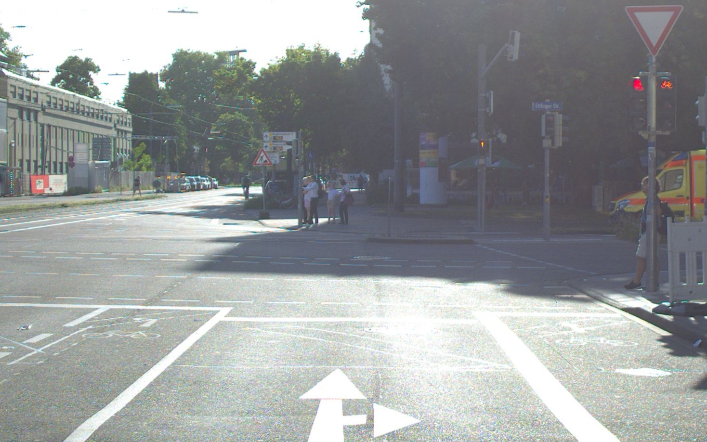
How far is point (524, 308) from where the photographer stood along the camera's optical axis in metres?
21.3

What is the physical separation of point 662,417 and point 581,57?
48303 millimetres

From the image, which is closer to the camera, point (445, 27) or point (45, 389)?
point (45, 389)

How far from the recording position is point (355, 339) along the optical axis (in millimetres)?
16365

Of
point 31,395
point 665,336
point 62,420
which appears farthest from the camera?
point 665,336

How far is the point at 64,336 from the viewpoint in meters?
16.2

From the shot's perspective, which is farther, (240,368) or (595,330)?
(595,330)

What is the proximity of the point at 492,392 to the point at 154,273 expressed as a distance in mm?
15007

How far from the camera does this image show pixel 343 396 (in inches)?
474

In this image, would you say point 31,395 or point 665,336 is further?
point 665,336

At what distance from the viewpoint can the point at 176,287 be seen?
23.6 m

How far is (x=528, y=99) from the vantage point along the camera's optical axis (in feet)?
205

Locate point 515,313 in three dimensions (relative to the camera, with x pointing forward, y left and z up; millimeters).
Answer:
(20363, -1997, -1139)

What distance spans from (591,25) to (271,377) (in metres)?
47.0

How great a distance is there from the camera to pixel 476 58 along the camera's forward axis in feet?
201

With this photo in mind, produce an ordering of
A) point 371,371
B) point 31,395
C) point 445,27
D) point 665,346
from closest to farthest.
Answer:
point 31,395 < point 371,371 < point 665,346 < point 445,27

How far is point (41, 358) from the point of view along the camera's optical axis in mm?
14109

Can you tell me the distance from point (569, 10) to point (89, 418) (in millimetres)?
54193

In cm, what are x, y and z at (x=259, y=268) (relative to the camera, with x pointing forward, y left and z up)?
(2920, 166, -84)

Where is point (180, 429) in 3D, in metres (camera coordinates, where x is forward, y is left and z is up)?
(10.21, 1.07, -1.28)

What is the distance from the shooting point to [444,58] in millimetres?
61677

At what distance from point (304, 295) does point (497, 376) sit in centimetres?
976

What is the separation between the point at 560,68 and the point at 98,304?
40.7 metres
